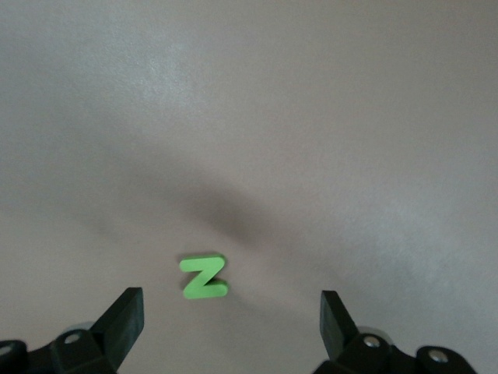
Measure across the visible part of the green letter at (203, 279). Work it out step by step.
True size ~ 3.1 cm
Edge pixels: (201, 256), (206, 297)
Apparent size = sqrt((206 - 201)**2 + (297 - 256)**2) = 41 px
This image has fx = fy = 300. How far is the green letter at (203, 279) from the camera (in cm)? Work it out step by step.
Distance = focal length * true size / apparent size = 300 * 3.1 / 41 = 22.7 cm
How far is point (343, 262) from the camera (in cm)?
22.1
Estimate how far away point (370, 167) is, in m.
0.21
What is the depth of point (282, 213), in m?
0.22
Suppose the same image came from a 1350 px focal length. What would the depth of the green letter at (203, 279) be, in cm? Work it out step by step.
Distance = focal length * true size / apparent size = 1350 * 3.1 / 41 = 102.1 cm
